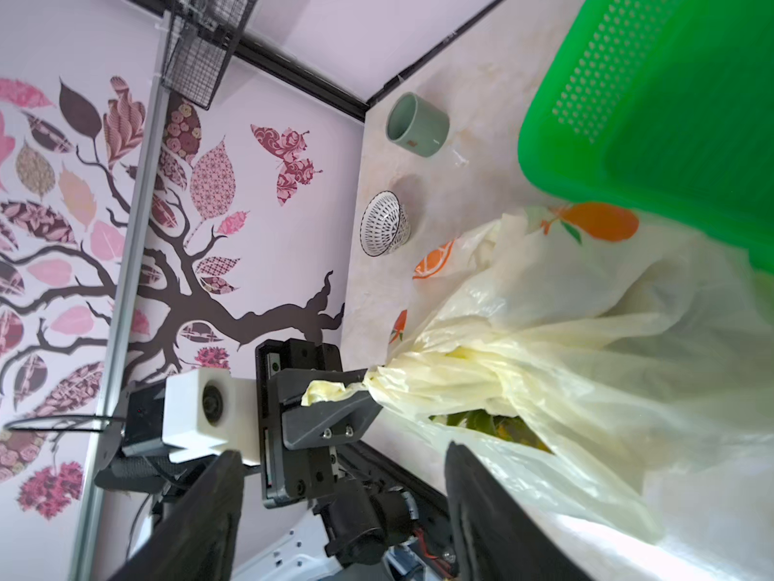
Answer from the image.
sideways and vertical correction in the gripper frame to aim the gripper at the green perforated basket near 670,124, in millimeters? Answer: Right by 318 mm and up by 72 mm
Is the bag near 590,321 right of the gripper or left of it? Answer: Right
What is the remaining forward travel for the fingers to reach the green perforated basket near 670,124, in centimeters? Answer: 28.6 cm
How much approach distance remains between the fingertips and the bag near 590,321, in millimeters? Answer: 64 mm
